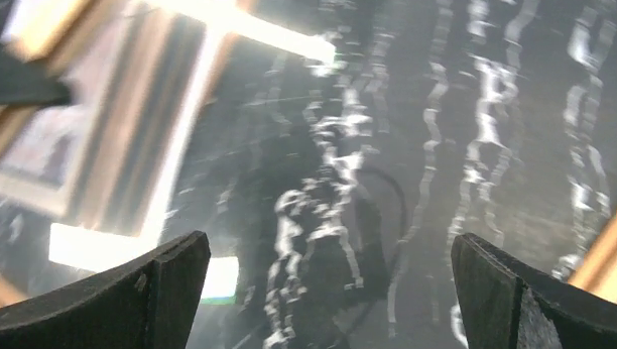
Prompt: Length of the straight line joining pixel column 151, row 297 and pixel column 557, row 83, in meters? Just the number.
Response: 0.275

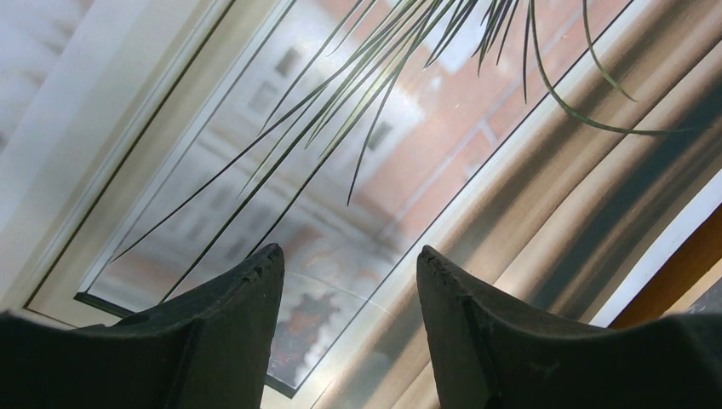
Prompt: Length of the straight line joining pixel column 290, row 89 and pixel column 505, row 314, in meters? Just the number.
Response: 0.098

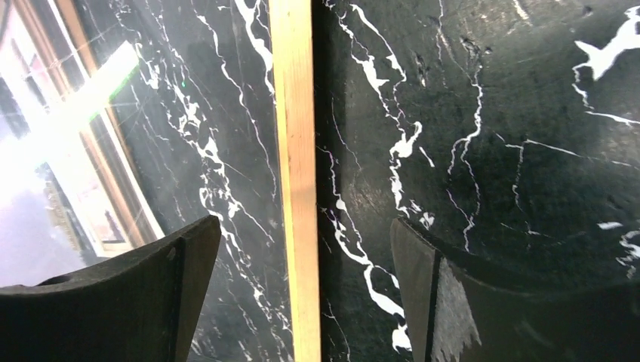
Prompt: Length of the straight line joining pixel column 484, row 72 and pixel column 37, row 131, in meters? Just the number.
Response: 0.655

